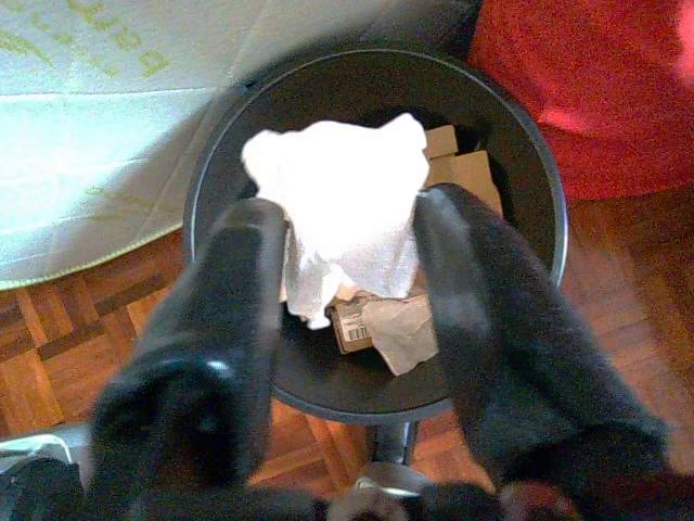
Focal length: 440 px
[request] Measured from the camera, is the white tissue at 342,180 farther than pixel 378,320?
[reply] no
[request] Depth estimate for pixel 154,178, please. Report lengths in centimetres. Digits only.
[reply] 41.0
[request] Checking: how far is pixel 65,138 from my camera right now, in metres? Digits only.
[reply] 0.294
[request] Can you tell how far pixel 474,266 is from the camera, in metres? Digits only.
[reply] 0.067
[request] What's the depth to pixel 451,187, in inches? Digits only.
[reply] 3.5
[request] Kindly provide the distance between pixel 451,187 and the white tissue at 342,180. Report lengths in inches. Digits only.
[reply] 0.9
